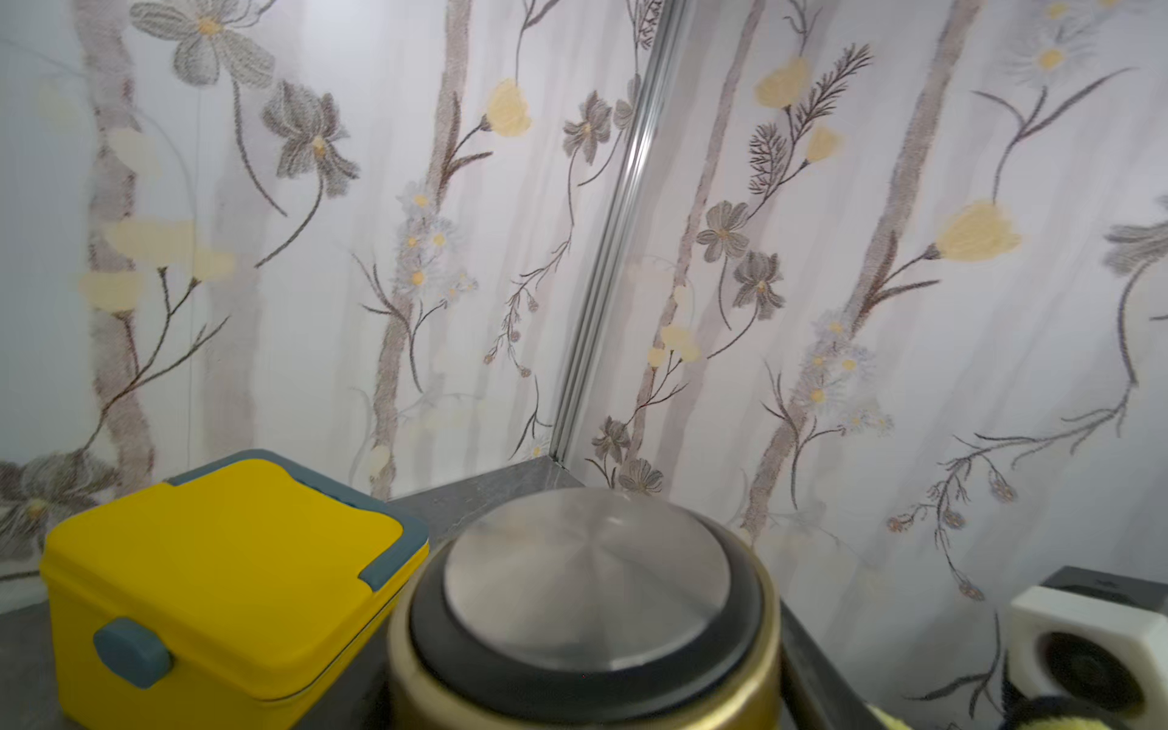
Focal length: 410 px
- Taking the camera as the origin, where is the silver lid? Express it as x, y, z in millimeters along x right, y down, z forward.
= -1, 36, 72
